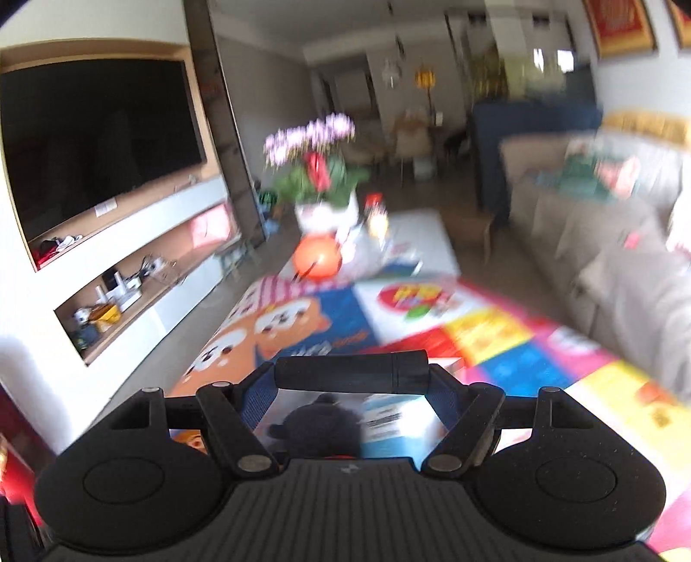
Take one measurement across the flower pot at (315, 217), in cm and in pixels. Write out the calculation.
Physical size ~ 24.7 cm
Edges: (298, 222), (358, 208)
Size in pixels = sqrt((358 - 298)**2 + (222 - 208)**2) = 62 px
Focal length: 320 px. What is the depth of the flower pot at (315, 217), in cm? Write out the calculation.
Depth = focal length * physical size / size in pixels = 320 * 24.7 / 62 = 127.5 cm
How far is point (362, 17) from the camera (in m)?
3.432
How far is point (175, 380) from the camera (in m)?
1.350
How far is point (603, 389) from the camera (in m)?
0.278
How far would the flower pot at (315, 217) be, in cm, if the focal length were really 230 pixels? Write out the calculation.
Depth = focal length * physical size / size in pixels = 230 * 24.7 / 62 = 91.6 cm
